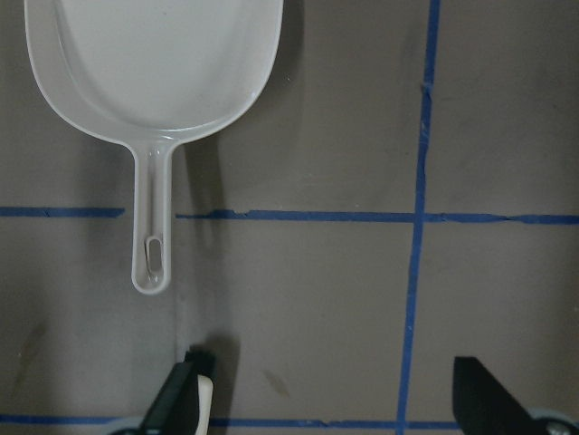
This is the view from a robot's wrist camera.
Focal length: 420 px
The actual distance between the point at (85, 336) and the point at (185, 397) is close to 41.3 cm.
The camera is separated from the point at (185, 397) by 13.0 cm.
Measured in 3D, the distance from the point at (51, 256) to the point at (414, 399) is 44.8 cm.
The point at (14, 84) has a depth from the camera of 43.2 cm.
